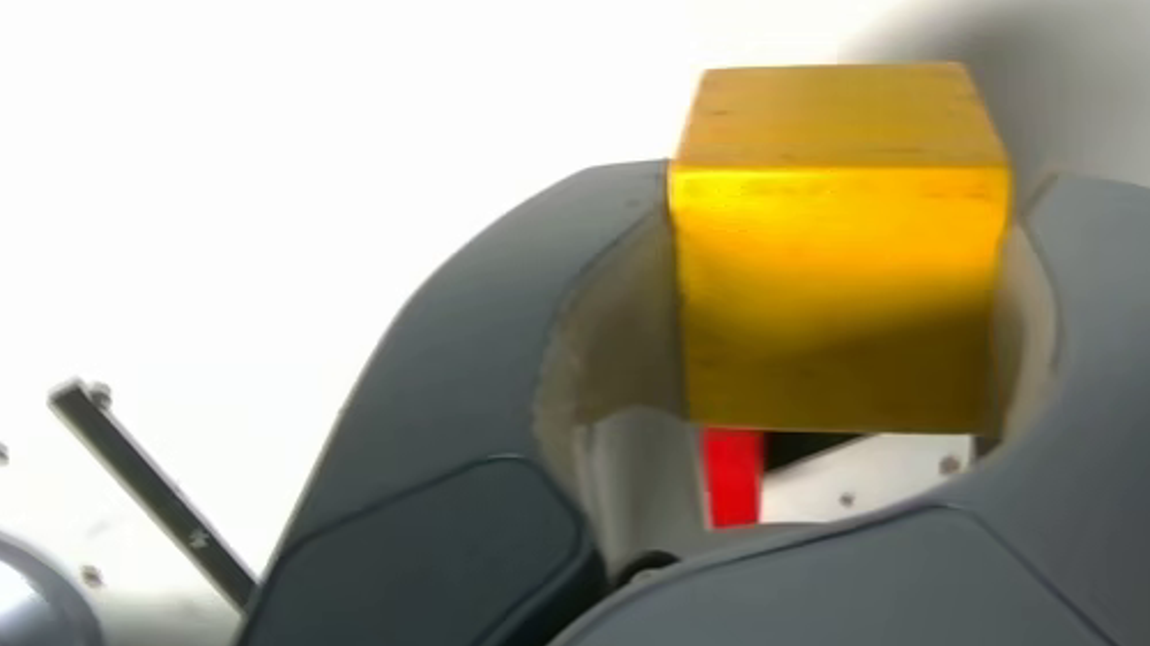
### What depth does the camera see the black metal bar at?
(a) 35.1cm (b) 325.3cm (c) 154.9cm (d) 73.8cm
a

